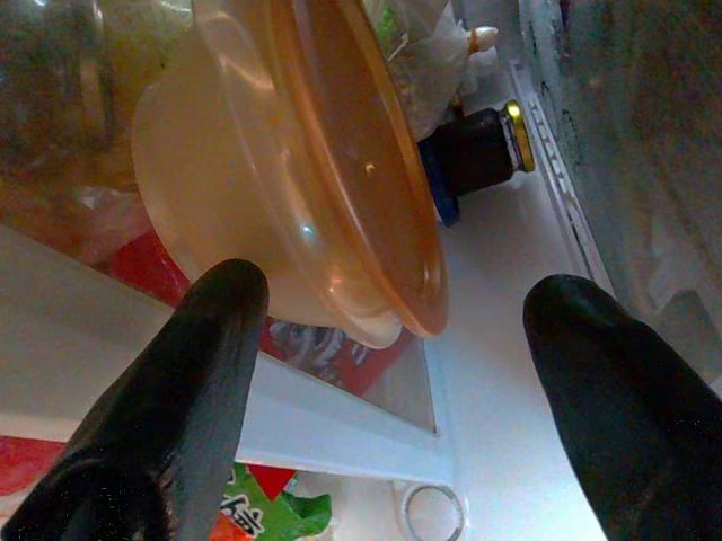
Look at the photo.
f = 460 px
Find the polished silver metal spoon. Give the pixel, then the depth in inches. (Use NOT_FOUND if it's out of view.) NOT_FOUND
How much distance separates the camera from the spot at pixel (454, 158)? 16.8in.
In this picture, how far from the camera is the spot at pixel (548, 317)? 3.6in.
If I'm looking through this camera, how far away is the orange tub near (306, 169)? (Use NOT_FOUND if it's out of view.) 3.9in.
